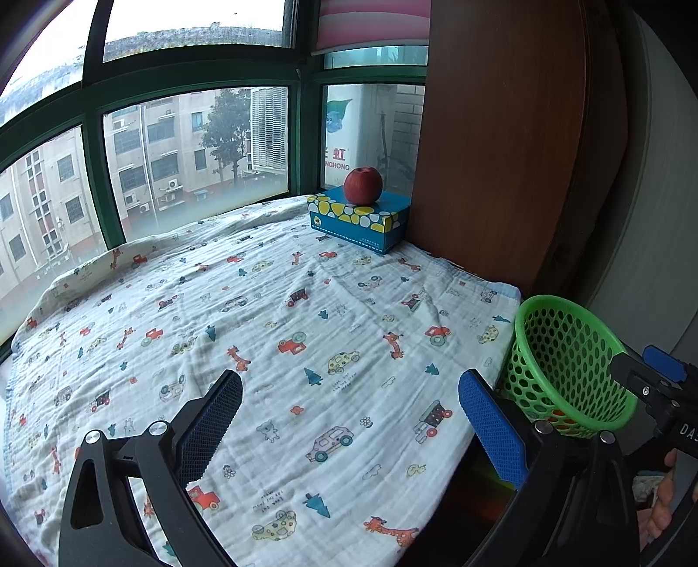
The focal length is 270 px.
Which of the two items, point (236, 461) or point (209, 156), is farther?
point (209, 156)

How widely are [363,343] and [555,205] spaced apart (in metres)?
0.40

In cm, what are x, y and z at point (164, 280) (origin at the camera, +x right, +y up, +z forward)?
(-38.6, 3.4, 46.7)

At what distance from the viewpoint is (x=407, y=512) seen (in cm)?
18.4

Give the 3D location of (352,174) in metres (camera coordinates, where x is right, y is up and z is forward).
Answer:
(0.008, 0.261, 0.532)

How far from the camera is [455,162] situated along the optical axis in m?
0.43

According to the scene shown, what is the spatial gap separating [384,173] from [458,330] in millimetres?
935

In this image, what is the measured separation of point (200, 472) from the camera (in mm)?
61

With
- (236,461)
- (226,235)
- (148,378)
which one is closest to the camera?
(236,461)

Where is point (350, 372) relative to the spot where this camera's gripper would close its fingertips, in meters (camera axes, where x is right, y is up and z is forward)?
(0.004, -0.060, 0.198)

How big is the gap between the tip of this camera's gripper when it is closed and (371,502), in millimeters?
172

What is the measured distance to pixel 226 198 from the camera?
69.7cm

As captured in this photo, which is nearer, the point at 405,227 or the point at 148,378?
the point at 148,378

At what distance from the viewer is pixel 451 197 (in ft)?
1.54

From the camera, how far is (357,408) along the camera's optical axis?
11.28 inches

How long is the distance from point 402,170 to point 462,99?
0.85 meters

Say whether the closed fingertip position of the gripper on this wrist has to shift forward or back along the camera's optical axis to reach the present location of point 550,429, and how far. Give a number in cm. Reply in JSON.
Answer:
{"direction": "back", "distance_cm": 7.3}

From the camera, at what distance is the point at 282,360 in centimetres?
33.9

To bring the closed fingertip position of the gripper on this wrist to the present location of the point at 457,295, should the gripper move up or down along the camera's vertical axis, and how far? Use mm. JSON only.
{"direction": "up", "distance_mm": 36}

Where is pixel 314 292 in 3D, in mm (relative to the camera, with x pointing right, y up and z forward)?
(-58, 8, 457)

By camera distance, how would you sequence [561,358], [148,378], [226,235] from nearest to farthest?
1. [148,378]
2. [561,358]
3. [226,235]

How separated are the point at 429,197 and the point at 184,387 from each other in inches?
21.19

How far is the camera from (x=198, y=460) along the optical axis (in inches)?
2.42

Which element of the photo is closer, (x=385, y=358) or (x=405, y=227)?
(x=385, y=358)

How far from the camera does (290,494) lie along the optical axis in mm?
203

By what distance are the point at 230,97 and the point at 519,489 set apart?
84.9 centimetres

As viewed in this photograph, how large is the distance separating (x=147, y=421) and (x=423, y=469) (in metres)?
0.33
